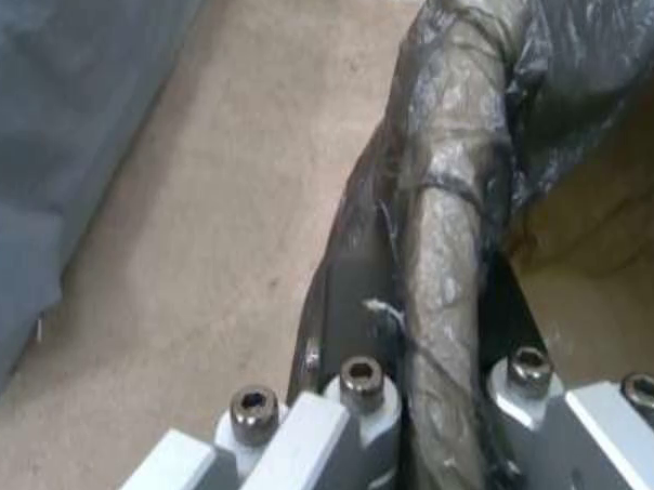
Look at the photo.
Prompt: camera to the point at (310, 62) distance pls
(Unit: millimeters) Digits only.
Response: 907

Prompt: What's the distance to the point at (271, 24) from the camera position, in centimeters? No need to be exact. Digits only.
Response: 97

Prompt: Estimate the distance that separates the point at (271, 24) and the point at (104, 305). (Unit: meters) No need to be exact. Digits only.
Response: 0.51

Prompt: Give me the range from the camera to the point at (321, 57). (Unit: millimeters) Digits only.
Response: 914

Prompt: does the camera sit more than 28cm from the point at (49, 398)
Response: Yes

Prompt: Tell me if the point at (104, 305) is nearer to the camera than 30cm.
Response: No

